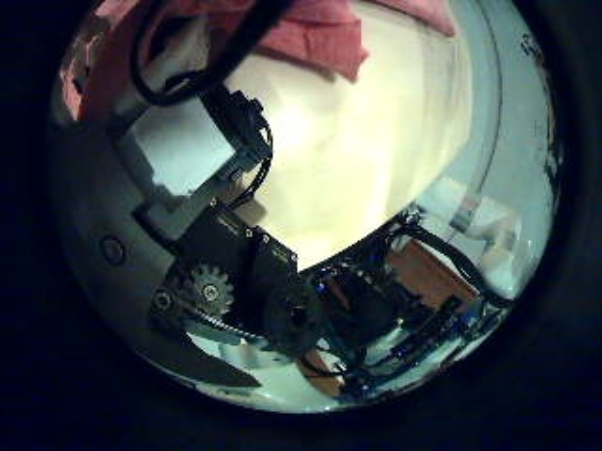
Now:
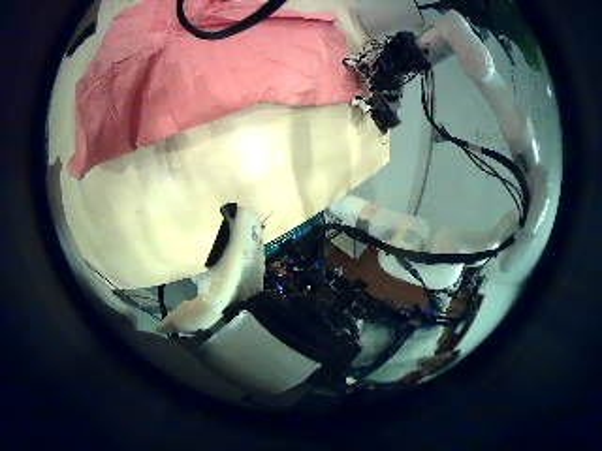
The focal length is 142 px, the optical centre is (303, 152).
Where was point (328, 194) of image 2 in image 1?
[429, 172]
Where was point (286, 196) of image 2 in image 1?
[393, 170]
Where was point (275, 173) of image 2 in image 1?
[389, 115]
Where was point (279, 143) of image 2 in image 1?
[397, 51]
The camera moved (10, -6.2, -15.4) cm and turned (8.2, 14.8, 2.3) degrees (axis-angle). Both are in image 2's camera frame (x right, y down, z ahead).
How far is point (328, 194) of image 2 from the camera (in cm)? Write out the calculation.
Same point in image 1: (429, 172)
Lens distortion: too large to triangulate
Depth ≈ 40.2 cm
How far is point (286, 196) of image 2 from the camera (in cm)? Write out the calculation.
Same point in image 1: (393, 170)
Lens distortion: too large to triangulate
Depth ≈ 31.5 cm
